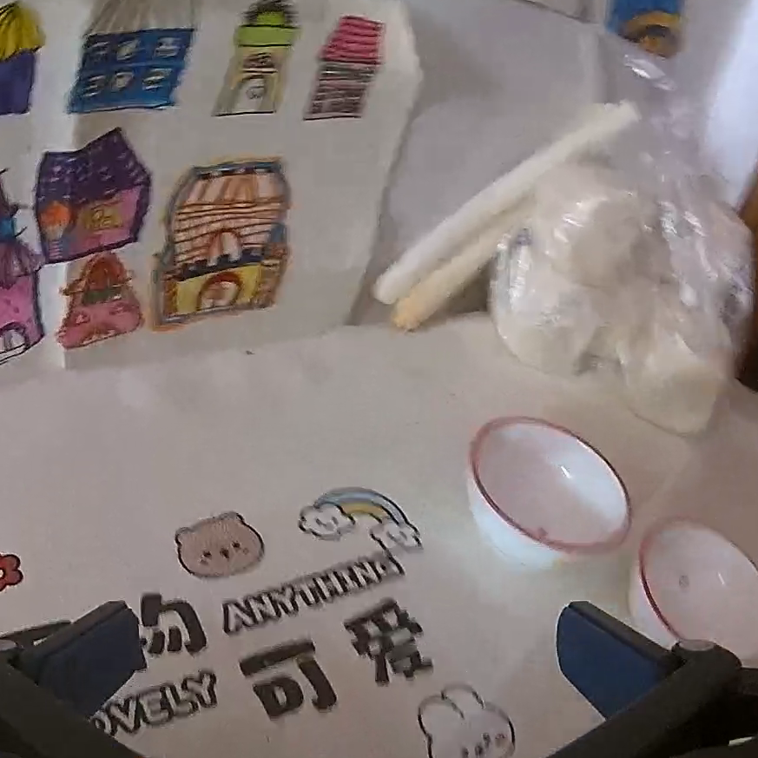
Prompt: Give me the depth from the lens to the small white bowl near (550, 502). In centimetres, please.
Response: approx. 33cm

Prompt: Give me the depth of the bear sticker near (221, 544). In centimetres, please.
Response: approx. 28cm

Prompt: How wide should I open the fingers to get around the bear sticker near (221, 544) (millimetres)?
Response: approx. 38mm

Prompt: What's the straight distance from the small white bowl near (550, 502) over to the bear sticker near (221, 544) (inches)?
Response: approx. 7in

